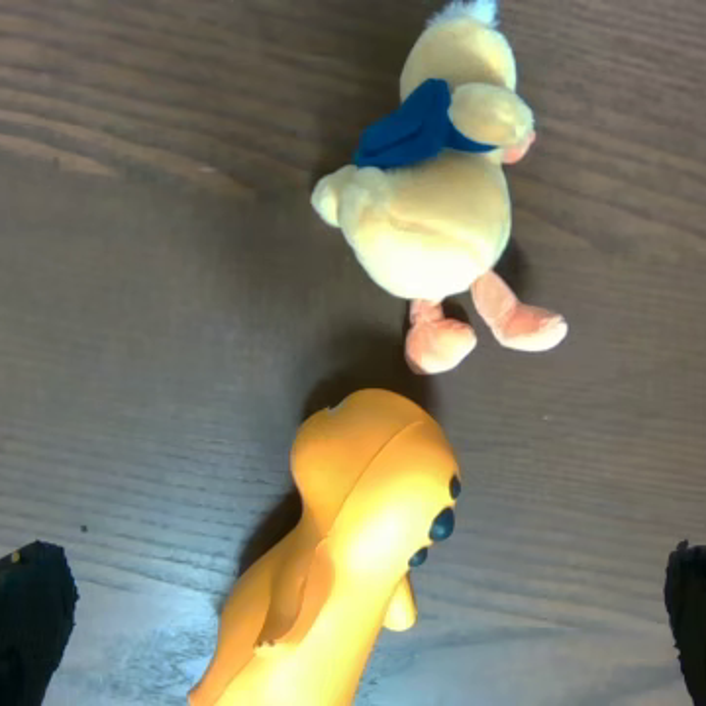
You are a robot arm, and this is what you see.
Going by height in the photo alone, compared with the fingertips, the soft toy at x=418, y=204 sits higher.
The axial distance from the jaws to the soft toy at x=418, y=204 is 6in.
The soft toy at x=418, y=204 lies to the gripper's right.
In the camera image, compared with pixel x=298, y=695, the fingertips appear higher.
